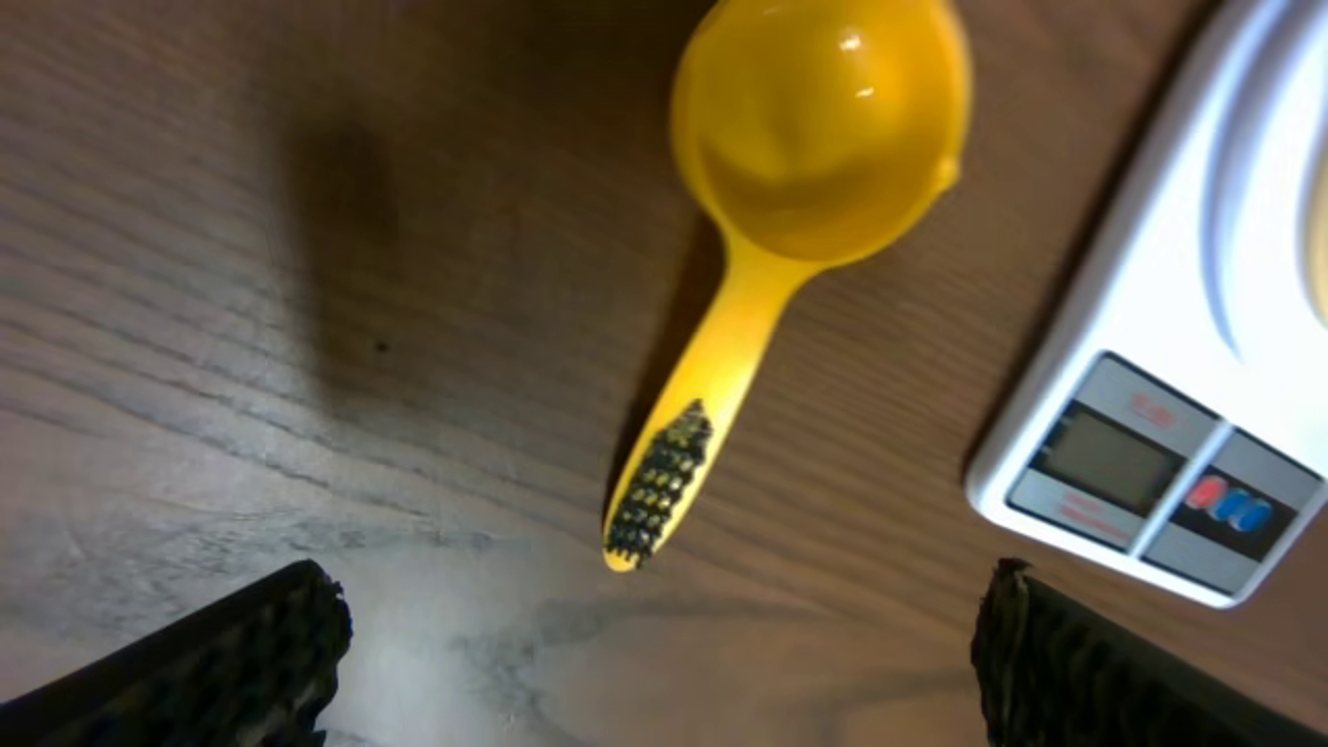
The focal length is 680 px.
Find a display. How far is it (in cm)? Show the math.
Location: (1104, 459)
Endpoints: (1094, 494), (1127, 431)
Apparent size = sqrt((1127 - 1094)**2 + (494 - 431)**2) = 71 px
Physical size ~ 2.2 cm
Depth = focal length * physical size / apparent size = 680 * 2.2 / 71 = 21.1 cm
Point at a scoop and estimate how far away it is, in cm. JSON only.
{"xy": [822, 81], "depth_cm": 16.3}
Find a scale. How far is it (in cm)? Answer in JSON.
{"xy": [1150, 463], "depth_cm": 22.0}
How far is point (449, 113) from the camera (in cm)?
14.6
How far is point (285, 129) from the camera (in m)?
0.137
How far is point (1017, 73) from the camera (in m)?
0.191
